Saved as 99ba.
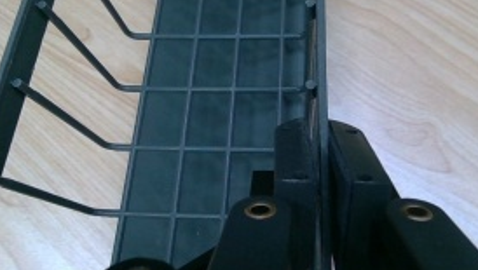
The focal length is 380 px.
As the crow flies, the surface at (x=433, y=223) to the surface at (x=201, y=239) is 12.5 centimeters.
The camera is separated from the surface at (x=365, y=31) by 21.8 centimeters.
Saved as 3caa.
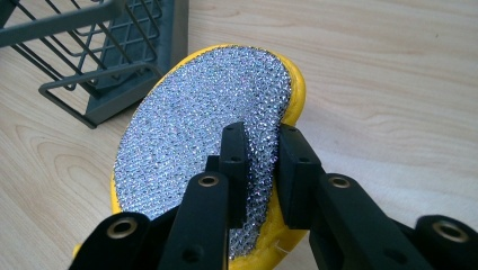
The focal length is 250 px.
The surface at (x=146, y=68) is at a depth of 17.1 centimeters.
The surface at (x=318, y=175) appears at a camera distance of 7.5 centimeters.
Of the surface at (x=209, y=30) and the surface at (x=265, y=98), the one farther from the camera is the surface at (x=209, y=30).
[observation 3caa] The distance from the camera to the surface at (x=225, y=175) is 7.6 centimeters.
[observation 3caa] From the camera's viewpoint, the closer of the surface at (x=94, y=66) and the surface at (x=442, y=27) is the surface at (x=442, y=27).
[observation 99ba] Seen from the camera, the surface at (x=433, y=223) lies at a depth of 6.5 centimeters.
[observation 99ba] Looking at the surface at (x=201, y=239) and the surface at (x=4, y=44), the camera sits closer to the surface at (x=201, y=239).
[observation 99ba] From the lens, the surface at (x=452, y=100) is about 19.5 centimeters away.
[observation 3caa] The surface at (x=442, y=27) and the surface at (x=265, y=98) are 20.8 centimeters apart.
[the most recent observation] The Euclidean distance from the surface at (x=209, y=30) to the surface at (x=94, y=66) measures 13.7 centimeters.
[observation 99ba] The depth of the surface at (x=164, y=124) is 20.2 centimeters.
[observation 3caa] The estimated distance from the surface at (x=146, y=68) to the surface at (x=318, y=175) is 14.4 centimeters.
